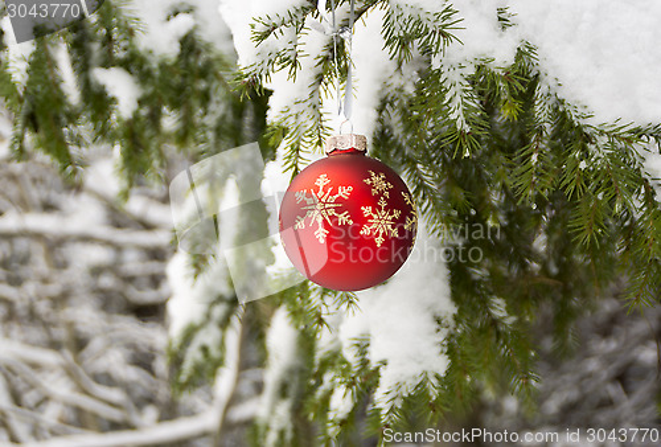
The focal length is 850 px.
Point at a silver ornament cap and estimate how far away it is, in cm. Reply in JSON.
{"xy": [347, 143], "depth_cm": 45.6}
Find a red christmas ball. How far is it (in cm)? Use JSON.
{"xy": [348, 218], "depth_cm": 43.0}
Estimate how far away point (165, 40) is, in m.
0.583
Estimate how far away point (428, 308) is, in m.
0.541
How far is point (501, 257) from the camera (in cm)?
59.3
